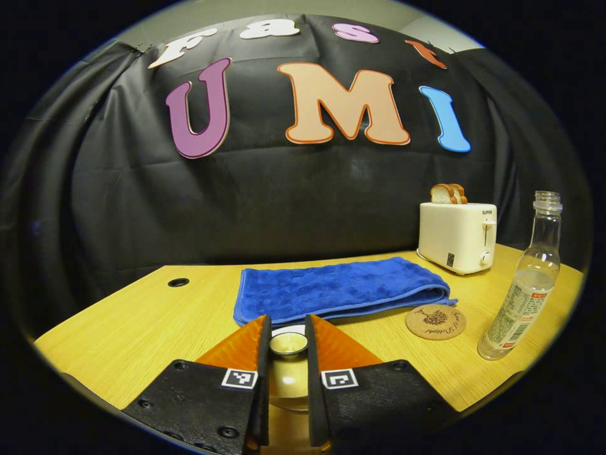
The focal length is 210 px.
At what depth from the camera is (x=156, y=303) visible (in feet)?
0.91

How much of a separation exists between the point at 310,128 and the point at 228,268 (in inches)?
18.11

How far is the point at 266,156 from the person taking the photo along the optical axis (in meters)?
0.46

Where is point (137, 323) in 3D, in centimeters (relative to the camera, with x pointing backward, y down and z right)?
(-20.0, 17.0, -25.6)

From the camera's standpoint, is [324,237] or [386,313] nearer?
[386,313]

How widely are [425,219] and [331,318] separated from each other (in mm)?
405

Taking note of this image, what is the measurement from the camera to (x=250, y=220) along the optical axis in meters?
0.50

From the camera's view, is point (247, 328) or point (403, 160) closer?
point (247, 328)

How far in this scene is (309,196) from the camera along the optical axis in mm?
493

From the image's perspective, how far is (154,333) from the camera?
185 mm

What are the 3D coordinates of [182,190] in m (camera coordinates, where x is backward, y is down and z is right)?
(-0.469, -0.117, -0.325)

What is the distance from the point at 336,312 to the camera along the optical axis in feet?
0.75

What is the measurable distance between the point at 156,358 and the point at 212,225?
0.41 metres

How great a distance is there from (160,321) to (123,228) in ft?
1.38

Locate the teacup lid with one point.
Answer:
(288, 344)

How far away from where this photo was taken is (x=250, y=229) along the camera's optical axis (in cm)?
50.8

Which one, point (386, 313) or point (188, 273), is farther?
point (188, 273)

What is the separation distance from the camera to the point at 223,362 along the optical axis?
78 millimetres
